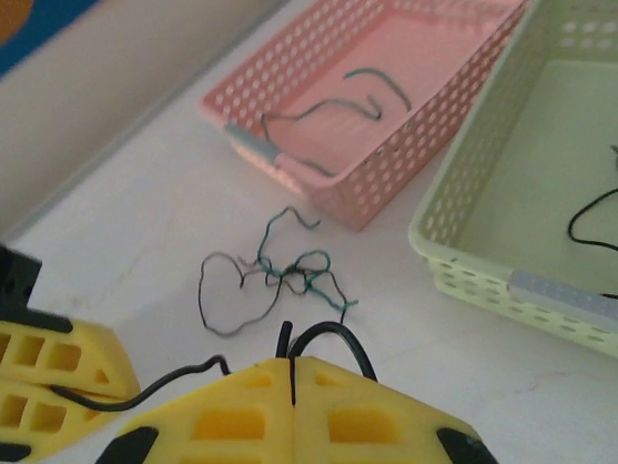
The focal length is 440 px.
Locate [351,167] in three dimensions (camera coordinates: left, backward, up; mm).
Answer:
(-31, -320, 48)

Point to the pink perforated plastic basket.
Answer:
(436,112)

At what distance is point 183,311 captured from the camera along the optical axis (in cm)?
40.0

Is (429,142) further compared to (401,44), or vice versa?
(401,44)

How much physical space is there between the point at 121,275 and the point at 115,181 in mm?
158

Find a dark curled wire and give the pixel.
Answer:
(341, 101)

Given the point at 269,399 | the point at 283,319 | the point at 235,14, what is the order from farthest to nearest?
the point at 235,14 → the point at 283,319 → the point at 269,399

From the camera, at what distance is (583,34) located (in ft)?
1.268

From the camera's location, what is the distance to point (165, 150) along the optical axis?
0.551 meters

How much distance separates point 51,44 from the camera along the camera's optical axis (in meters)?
0.561

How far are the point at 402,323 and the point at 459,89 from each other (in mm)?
198

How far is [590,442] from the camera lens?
0.256 meters

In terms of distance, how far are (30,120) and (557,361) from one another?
0.668 m

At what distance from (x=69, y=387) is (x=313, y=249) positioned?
0.839ft

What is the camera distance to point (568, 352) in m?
0.284

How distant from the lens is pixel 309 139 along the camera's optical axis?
18.44 inches

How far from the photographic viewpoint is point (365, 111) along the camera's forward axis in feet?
1.503

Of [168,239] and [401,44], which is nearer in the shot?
[168,239]

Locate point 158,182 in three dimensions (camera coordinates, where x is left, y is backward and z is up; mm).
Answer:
(183, -520, 60)
